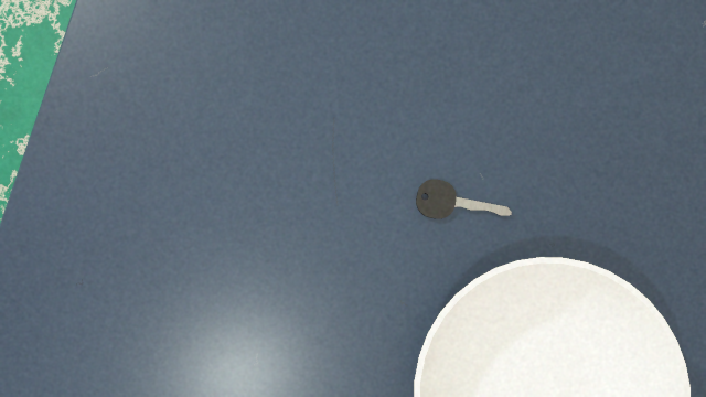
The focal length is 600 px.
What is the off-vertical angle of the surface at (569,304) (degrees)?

50°

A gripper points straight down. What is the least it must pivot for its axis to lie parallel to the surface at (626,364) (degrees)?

49°

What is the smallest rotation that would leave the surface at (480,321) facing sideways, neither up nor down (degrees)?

54°

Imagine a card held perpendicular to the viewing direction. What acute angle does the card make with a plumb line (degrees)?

85°

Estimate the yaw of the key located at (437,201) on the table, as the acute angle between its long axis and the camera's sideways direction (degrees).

11°

